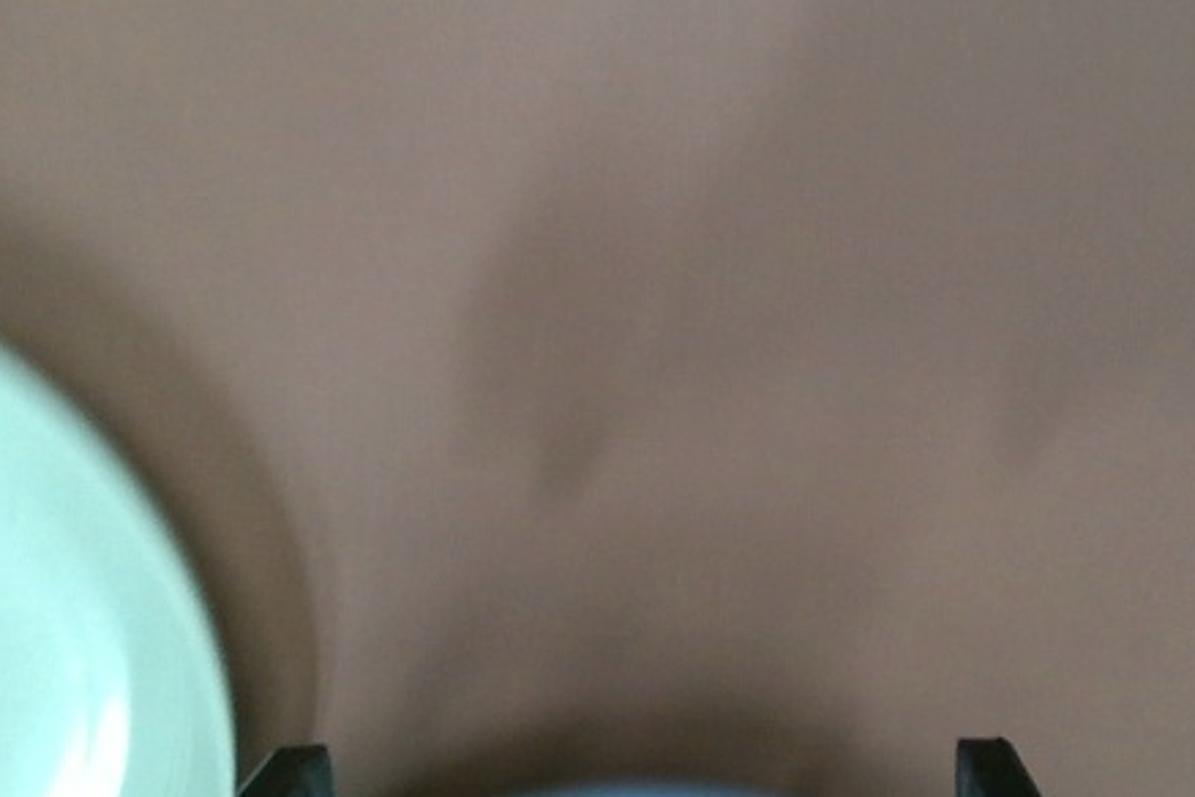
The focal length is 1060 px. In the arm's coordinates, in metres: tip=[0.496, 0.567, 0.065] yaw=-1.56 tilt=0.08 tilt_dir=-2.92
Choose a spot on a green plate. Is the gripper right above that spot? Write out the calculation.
Green plate: pixel (34, 700)
Spot straight below the gripper: (657, 583)
Gap right in the image ≈ -0.134 m
Gap up in the image ≈ -0.021 m
Image right, in the arm's axes = (cos(yaw), sin(yaw)) = (cos(-1.56), sin(-1.56)) = (0.011, -1.000)
Image up, in the arm's axes = (-sin(yaw), cos(yaw)) = (1.000, 0.011)
Move = gap right × image right + gap up × image up = -0.134 × (0.011, -1.000) + (-0.021) × (1.000, 0.011) = (-0.022, 0.134) m
New position = tip + move = (0.496, 0.567) + (-0.022, 0.134) = (0.474, 0.701) m
Length of the move = √((-0.022)² + 0.134²) = 0.136 m
Lined up (within 0.02 m)? 0.136 ≥ 0.02, so no
